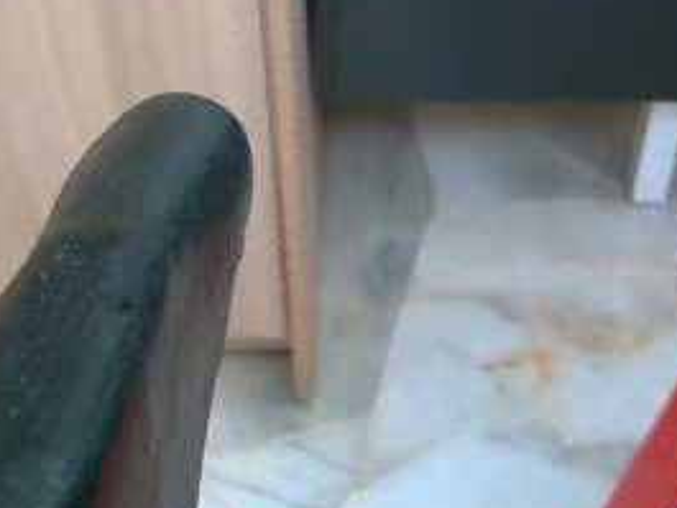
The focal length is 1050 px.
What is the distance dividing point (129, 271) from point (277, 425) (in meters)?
0.914

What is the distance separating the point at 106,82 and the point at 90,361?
0.676m

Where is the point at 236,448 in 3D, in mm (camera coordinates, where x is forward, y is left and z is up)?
(958, 89, -170)

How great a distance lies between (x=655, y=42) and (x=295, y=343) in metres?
0.410

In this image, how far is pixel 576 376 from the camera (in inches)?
39.63

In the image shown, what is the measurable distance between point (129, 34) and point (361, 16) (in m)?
0.249

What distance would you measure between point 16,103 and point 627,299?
64.0cm

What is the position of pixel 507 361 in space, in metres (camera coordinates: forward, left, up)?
(1.020, -0.164, -0.102)

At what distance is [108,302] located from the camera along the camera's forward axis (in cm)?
7.0

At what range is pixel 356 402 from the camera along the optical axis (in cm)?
99.1

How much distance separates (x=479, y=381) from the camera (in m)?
1.004

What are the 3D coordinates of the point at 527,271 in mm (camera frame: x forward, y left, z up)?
(1098, -200, -18)

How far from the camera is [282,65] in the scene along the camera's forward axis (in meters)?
0.705

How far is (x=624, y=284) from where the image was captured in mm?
1084

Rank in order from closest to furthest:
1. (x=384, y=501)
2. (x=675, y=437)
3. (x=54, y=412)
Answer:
(x=54, y=412)
(x=675, y=437)
(x=384, y=501)

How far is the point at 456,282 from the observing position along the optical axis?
3.581 ft

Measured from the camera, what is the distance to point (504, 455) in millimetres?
949

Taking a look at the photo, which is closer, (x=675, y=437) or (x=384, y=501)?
(x=675, y=437)

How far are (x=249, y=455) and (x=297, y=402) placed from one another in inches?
2.72

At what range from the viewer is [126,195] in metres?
0.085

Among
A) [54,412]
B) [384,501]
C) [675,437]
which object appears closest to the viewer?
[54,412]
